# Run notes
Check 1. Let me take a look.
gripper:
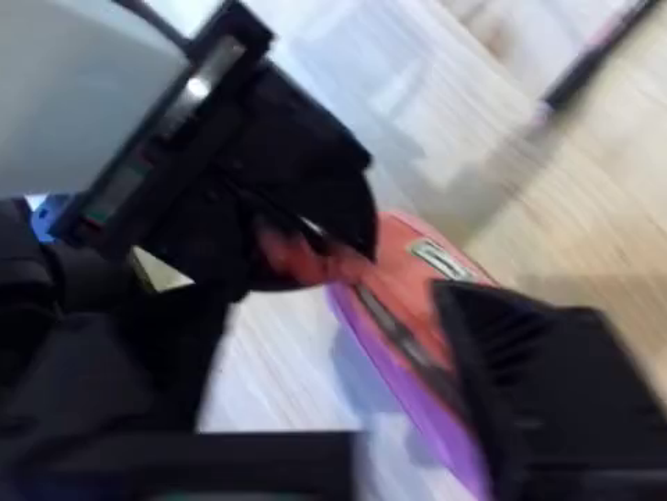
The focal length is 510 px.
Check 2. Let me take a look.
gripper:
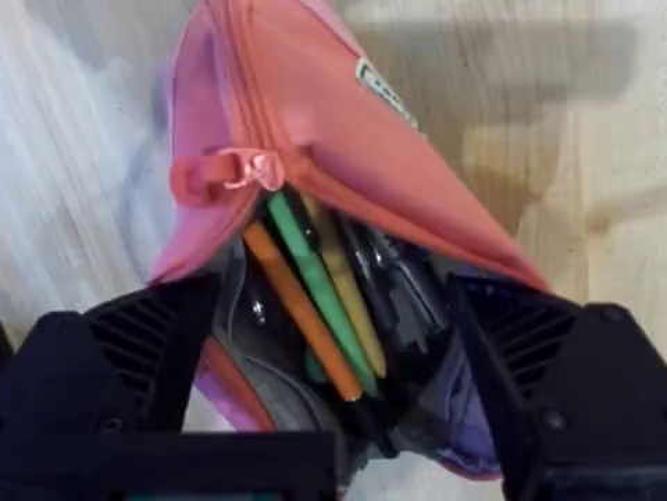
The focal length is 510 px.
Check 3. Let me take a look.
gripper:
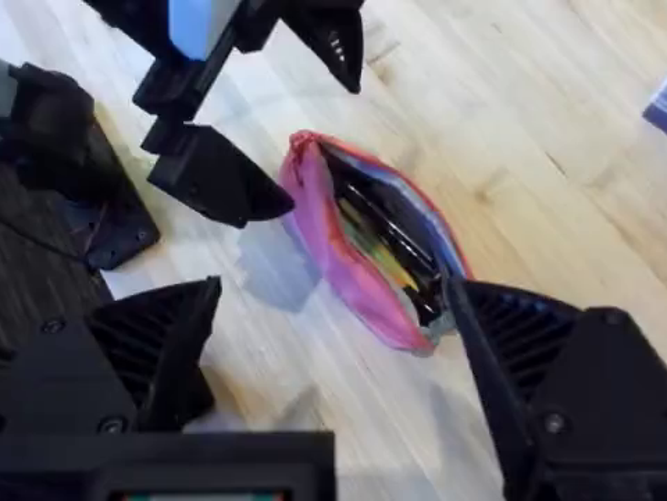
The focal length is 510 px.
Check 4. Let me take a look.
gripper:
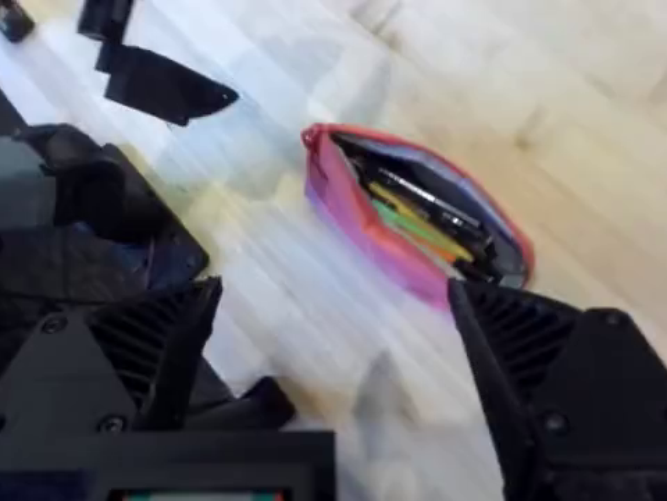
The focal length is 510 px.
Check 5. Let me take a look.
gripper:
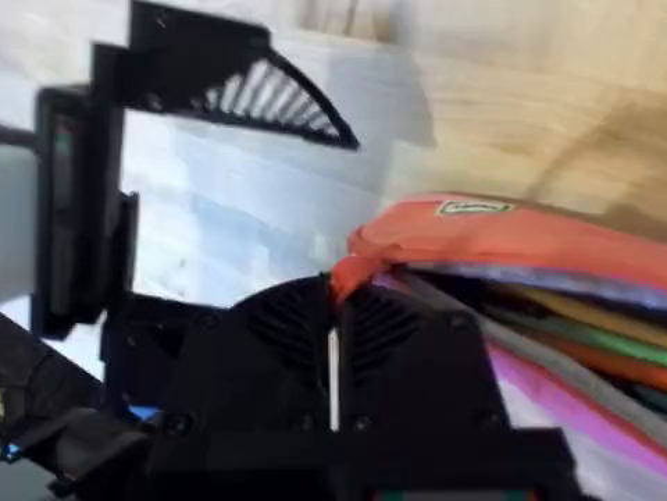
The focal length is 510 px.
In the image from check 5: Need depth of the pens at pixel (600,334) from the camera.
245 mm
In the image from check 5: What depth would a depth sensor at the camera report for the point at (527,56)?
279 mm
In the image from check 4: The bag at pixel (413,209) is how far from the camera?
452 mm
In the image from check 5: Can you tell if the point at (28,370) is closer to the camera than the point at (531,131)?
No
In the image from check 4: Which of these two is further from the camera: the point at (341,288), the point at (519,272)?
The point at (341,288)
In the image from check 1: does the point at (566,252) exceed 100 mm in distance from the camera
Yes
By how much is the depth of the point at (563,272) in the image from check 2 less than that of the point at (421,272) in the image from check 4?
139 mm
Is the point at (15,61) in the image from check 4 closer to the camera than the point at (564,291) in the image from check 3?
No
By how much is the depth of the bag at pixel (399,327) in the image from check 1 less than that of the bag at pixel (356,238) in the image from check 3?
245 mm
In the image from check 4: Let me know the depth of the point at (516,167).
468 mm
